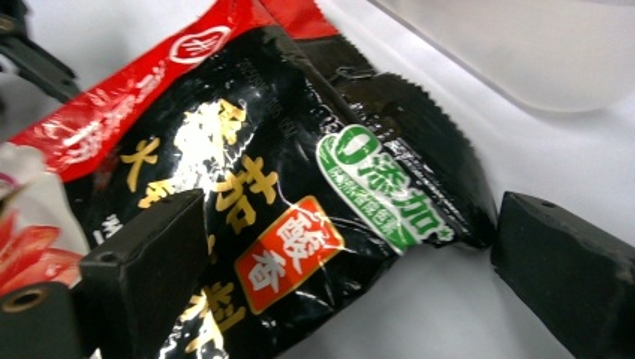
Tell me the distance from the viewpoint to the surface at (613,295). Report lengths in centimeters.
I'd say 5.3 cm.
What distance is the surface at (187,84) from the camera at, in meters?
About 0.115 m.
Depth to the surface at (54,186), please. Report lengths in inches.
Roughly 5.2 in from the viewpoint.
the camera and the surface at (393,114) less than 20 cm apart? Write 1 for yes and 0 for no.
1
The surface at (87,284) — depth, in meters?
I'd say 0.055 m.
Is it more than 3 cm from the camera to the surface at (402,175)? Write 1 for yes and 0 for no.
1
